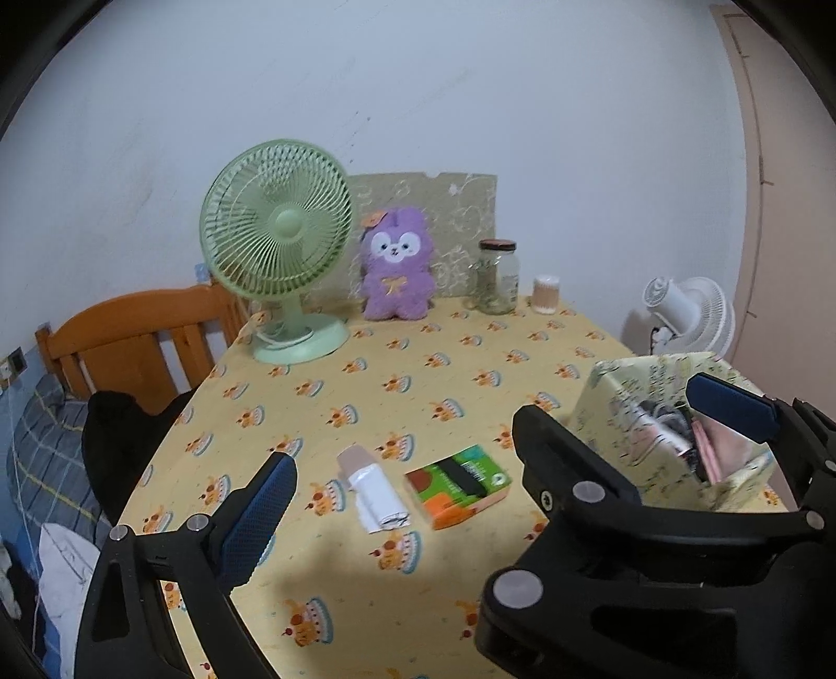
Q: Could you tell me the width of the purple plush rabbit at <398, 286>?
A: Roughly 123 mm.
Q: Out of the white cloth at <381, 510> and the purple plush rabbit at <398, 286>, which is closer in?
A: The white cloth.
